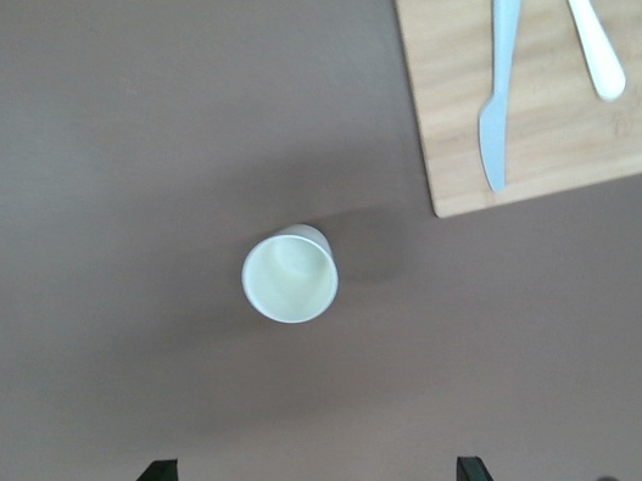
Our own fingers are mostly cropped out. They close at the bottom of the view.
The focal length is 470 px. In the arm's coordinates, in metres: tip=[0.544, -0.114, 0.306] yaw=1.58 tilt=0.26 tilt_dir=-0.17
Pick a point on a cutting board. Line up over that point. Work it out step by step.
Cutting board: pixel (565, 110)
Where the gripper would land: (348, 238)
Error right in the image ≈ 0.187 m
Error up in the image ≈ 0.114 m
Image right, in the arm's axes = (cos(yaw), sin(yaw)) = (cos(1.58), sin(1.58)) = (-0.009, 1.000)
Image up, in the arm's axes = (-sin(yaw), cos(yaw)) = (-1.000, -0.009)
Move = error right × image right + error up × image up = 0.187 × (-0.009, 1.000) + 0.114 × (-1.000, -0.009) = (-0.116, 0.186) m
Goal = tip + move = (0.544, -0.114) + (-0.116, 0.186) = (0.428, 0.072) m
Distance to move = √((-0.116)² + 0.186²) = 0.219 m
Lined up before the move (within 0.02 m)? 0.219 ≥ 0.02, so no
